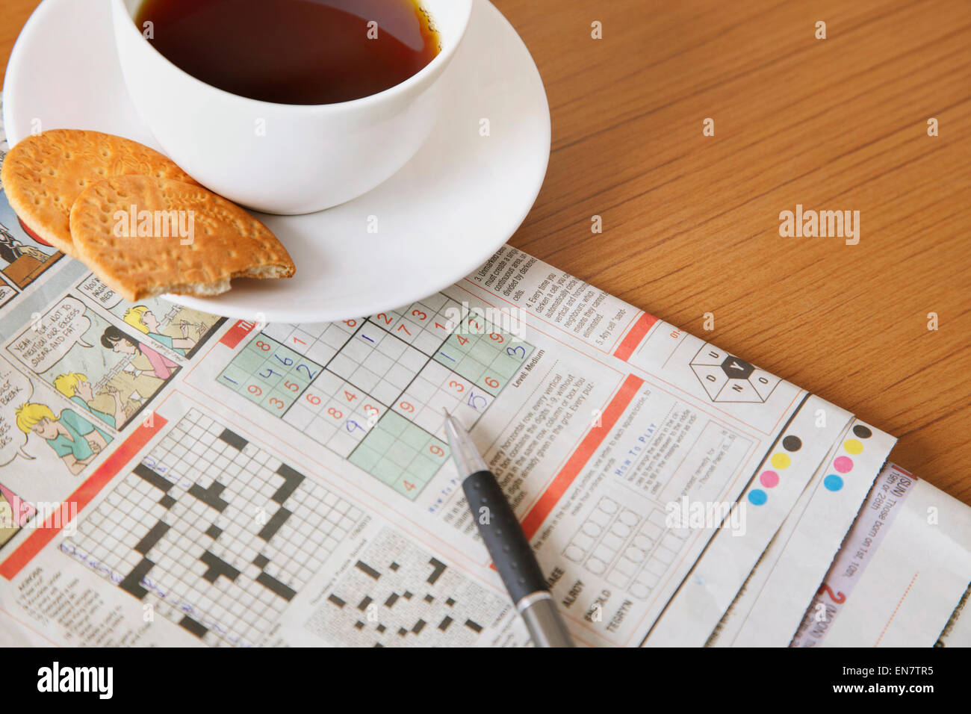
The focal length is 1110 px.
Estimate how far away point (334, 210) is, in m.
0.307
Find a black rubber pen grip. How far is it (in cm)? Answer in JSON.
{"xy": [503, 535], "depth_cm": 27.7}
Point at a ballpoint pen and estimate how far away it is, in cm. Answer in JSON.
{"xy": [507, 541], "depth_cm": 27.7}
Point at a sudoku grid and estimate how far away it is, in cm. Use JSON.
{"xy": [381, 384], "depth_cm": 30.5}
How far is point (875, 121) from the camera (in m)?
0.372
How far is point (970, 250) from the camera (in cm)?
34.8
